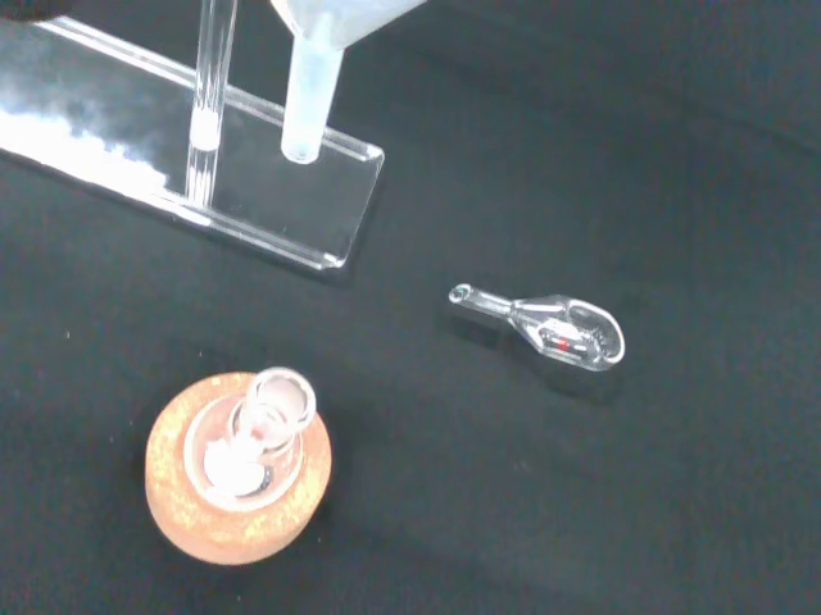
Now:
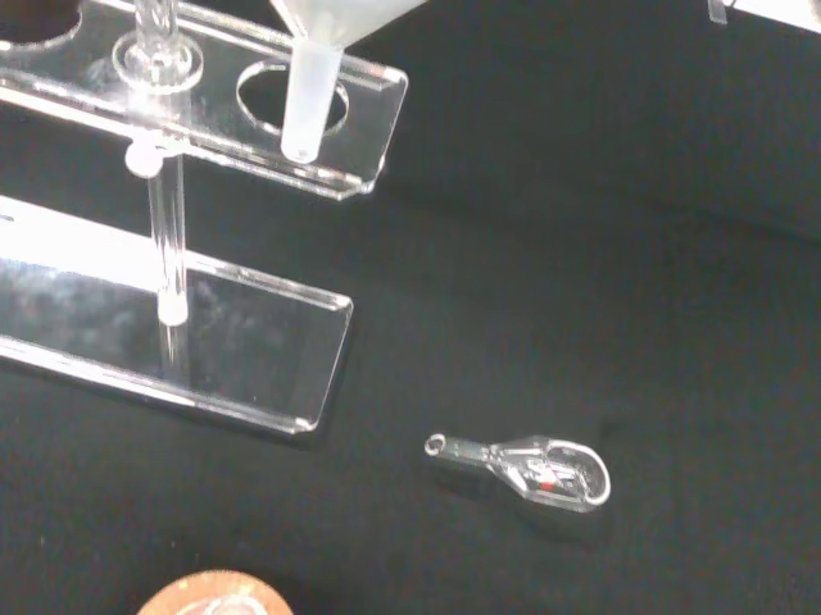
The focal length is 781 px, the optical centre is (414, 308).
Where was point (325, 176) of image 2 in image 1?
out of view
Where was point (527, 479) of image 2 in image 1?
[544, 337]
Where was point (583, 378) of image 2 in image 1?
[602, 253]
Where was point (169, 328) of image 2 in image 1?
[200, 153]
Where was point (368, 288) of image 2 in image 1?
[394, 142]
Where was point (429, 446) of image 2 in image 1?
[453, 294]
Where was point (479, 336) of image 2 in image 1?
[504, 202]
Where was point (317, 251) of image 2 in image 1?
[349, 101]
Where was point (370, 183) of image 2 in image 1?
out of view
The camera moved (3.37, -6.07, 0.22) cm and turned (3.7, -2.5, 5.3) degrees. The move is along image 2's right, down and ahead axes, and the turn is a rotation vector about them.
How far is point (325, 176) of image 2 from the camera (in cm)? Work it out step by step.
Match in image 1: out of view, so can't triangulate
Depth: about 30.6 cm
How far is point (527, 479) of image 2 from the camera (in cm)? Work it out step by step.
Match in image 1: (544, 337)
Lens distortion: small
Without the rotation = (544, 337) rotated by (-3.7, 2.5, -5.3) degrees = (584, 374)
Parallax in y = 374 - 479 = -105 px
Pixels from centre = 374 - 308 = 66 px
Depth = (focal length * move down - pixels from centre * move ahead) / parallax = (781 * (-6.07) - 66 * 0.22) / (-105) = (-4740.67 - 14.52) / (-105) = -4755.19 / (-105) = 45.3 cm
